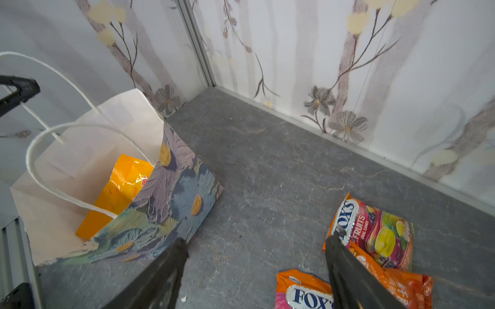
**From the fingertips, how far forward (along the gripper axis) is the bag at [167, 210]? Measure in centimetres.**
Approximately 13.0 centimetres

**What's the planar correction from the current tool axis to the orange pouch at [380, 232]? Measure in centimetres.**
Right: 24.4 centimetres; down: 19.7 centimetres

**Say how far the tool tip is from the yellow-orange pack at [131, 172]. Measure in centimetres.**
Approximately 29.8 centimetres

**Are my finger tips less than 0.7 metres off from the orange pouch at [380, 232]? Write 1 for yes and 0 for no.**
1

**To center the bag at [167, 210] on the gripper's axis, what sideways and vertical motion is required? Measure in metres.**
Left: 0.124 metres; down: 0.104 metres

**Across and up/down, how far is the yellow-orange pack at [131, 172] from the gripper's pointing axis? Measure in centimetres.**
Left: 21.0 centimetres; down: 8.3 centimetres

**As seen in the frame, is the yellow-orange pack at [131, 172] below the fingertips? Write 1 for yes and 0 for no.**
0

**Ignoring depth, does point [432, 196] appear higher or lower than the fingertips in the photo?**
Higher

